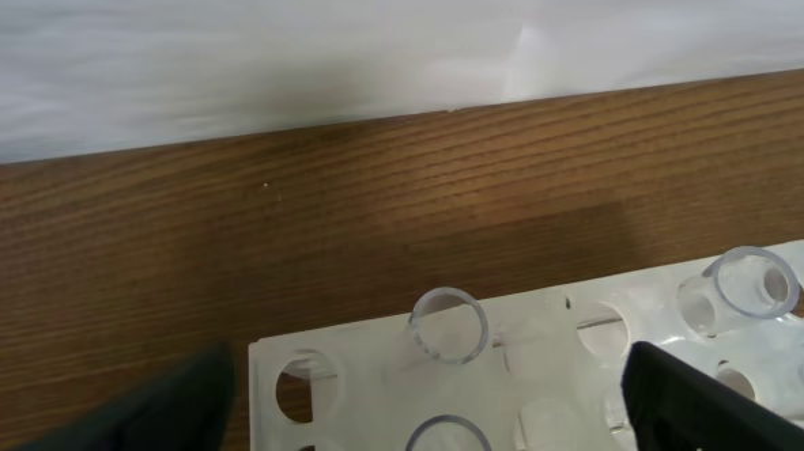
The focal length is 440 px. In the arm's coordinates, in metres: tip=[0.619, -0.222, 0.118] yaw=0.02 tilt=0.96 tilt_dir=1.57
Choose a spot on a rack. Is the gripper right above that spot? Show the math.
Rack: pixel (544, 357)
Spot straight below the gripper: (424, 385)
Gap right in the picture: about 0.034 m
Gap up in the picture: about 0.009 m
Picture right, in the arm's axes = (cos(yaw), sin(yaw)) = (cos(0.02), sin(0.02)) = (1.000, 0.020)
Picture up, in the arm's axes = (-sin(yaw), cos(yaw)) = (-0.020, 1.000)
Move = gap right * picture right + gap up * picture up = 0.034 * (1.000, 0.020) + 0.009 * (-0.020, 1.000) = (0.034, 0.010) m
Target = tip + move = (0.619, -0.222) + (0.034, 0.010) = (0.653, -0.212) m
Distance to move = sqrt(0.034^2 + 0.010^2) = 0.035 m
Lined up (within 0.02 m)? 0.035 >= 0.02, so no
